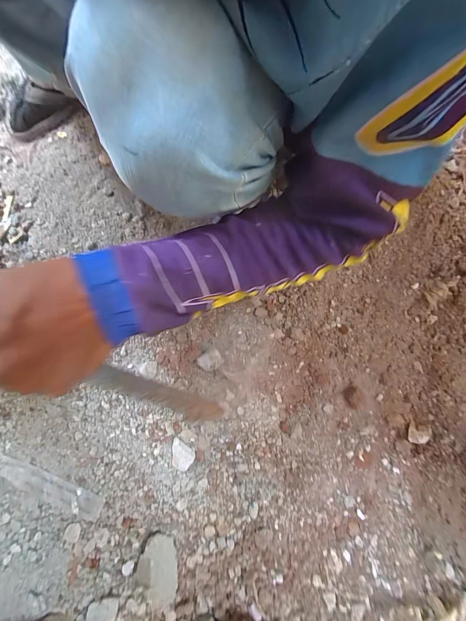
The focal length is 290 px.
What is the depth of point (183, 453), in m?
0.486
